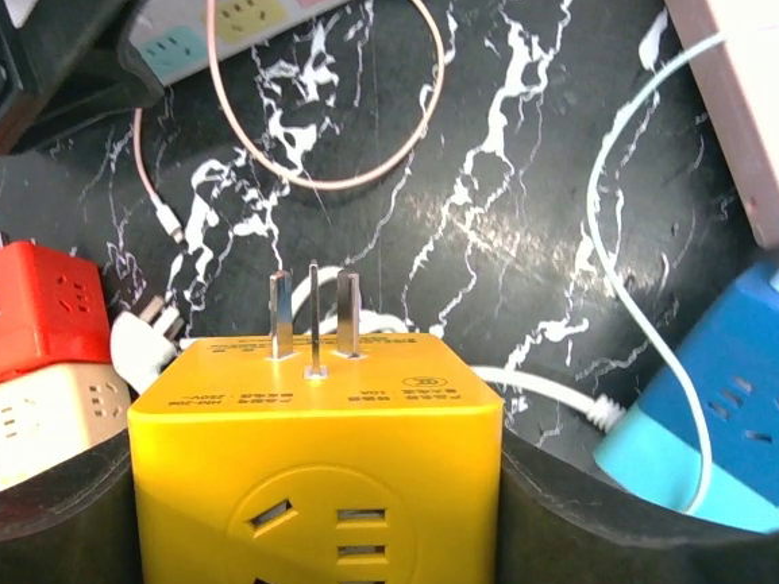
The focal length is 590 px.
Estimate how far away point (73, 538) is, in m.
0.070
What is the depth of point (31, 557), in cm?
6.0
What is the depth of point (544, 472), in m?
0.091
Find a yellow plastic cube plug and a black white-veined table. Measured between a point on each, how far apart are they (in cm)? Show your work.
Yellow plastic cube plug: pixel (313, 552), depth: about 9.4 cm
Black white-veined table: pixel (509, 201), depth: about 28.6 cm
Gap across the image: about 13.4 cm
Depth gap = 28.6 - 9.4 = 19.2 cm
Total distance = sqrt(gap across the image^2 + depth gap^2) = sqrt(13.4^2 + 19.2^2) = 23.4 cm
